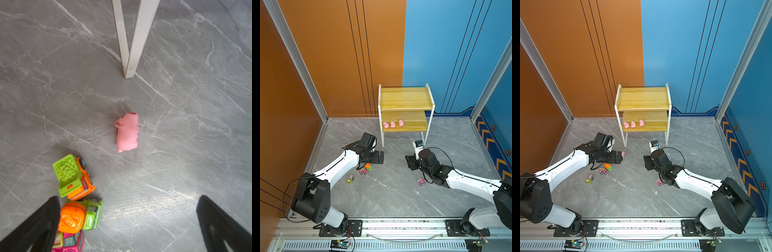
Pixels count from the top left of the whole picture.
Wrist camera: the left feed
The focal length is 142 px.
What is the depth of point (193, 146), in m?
0.213
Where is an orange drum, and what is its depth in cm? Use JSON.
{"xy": [79, 216], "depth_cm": 15.8}
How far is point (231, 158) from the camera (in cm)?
22.1
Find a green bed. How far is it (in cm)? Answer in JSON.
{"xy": [74, 177], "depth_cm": 16.2}
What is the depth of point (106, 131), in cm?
19.7
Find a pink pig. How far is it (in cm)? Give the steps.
Pixel: (127, 132)
Endpoints: (117, 133), (139, 131)
Size in pixels = sqrt((139 - 117)^2 + (133 - 131)^2) = 22 px
True size: about 2.7 cm
Distance = focal length * true size / size in pixels = 142 * 2.7 / 22 = 17.4 cm
